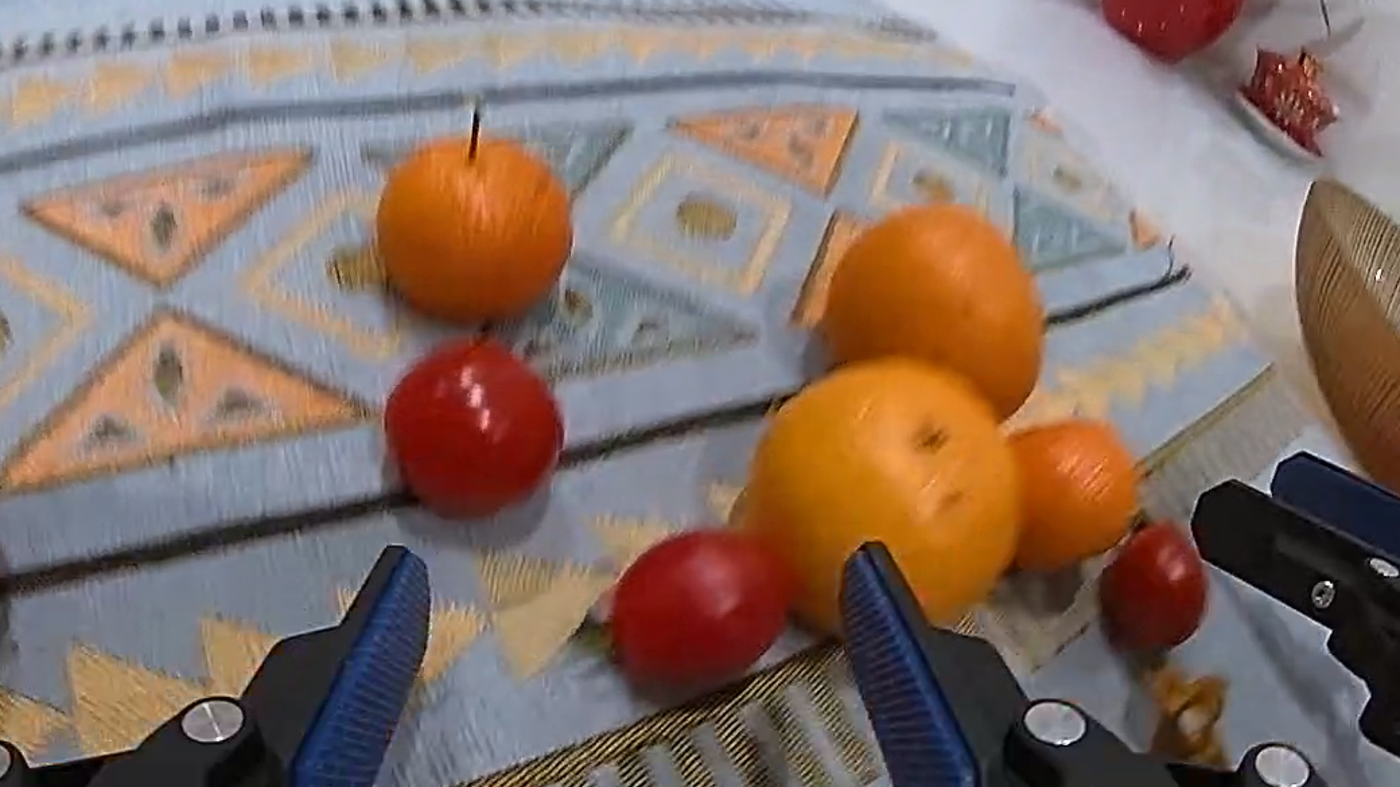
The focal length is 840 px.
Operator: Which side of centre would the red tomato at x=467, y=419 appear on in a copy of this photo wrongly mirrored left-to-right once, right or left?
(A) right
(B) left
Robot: (A)
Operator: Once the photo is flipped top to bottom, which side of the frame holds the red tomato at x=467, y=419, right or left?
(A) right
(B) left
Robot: (B)
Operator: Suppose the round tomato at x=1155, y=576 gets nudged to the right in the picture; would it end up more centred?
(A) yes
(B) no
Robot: (B)
